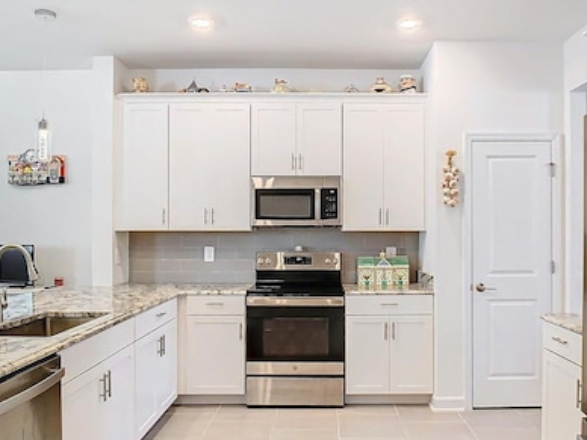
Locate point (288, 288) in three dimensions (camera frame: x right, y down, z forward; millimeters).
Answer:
(-38, 569, 4306)

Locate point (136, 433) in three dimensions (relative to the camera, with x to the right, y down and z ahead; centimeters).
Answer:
(-90, 123, 302)

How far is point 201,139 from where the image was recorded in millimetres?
4286

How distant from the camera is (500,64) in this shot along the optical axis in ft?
12.6

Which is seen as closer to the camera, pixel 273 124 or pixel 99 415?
pixel 99 415

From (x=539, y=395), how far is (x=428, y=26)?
280 centimetres

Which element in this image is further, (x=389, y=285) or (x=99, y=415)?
(x=389, y=285)

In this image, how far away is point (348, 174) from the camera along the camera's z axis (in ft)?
13.7

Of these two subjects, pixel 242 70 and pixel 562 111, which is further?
pixel 242 70

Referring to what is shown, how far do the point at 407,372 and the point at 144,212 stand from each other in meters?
2.45

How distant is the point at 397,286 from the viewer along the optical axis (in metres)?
4.05

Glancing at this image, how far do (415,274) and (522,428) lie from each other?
150 centimetres

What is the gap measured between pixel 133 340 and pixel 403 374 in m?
1.98

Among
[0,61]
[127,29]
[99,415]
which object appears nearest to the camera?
[99,415]

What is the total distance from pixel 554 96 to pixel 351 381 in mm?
2641

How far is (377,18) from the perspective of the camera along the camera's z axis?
343 cm

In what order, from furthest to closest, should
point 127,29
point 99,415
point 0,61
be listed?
point 0,61, point 127,29, point 99,415

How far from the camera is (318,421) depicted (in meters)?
3.62

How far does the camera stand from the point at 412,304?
12.7 feet

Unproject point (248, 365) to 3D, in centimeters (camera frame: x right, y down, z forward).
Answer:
(-33, 110, 392)

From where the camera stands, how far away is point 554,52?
3.85 m

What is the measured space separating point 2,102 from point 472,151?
159 inches

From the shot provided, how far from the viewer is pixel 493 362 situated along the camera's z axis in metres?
3.76
